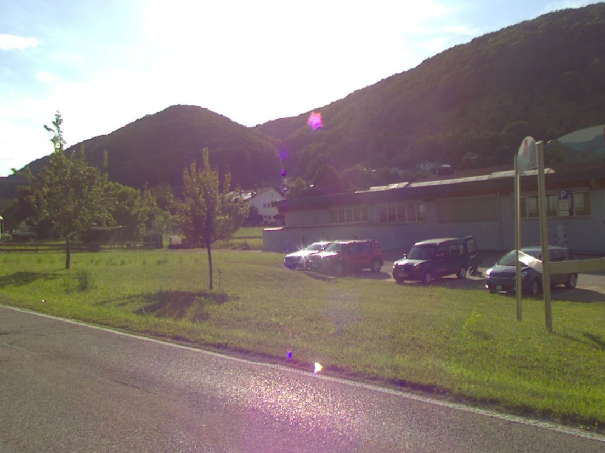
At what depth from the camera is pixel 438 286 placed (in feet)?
74.5

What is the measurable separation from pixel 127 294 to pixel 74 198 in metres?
12.4

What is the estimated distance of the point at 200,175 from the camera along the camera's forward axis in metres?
18.6

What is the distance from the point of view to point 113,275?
22.4 meters

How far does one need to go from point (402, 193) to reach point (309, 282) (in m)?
20.0

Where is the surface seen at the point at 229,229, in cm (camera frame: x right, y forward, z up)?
(-236, 1741, -9)

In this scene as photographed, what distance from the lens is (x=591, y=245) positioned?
108 feet

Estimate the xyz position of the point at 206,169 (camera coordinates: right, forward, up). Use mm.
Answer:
(-3183, 17967, 1830)

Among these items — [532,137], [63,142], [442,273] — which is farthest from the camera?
[63,142]

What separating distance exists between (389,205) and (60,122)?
2701 centimetres

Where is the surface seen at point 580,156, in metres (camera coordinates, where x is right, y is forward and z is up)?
(4.58, 9.25, 1.13)

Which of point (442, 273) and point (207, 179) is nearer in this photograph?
point (207, 179)

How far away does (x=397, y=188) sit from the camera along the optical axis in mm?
51527

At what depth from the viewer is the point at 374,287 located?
22508 mm

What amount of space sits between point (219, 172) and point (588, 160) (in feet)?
35.8

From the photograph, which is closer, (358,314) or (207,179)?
(358,314)

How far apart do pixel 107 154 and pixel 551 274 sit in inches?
828

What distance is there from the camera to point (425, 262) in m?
23.5

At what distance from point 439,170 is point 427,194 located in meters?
31.5

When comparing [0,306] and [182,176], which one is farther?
[182,176]

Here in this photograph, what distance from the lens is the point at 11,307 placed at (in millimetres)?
10534

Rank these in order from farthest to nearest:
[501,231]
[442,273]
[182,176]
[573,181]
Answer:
[501,231] > [573,181] > [442,273] > [182,176]

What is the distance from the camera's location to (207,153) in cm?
1798
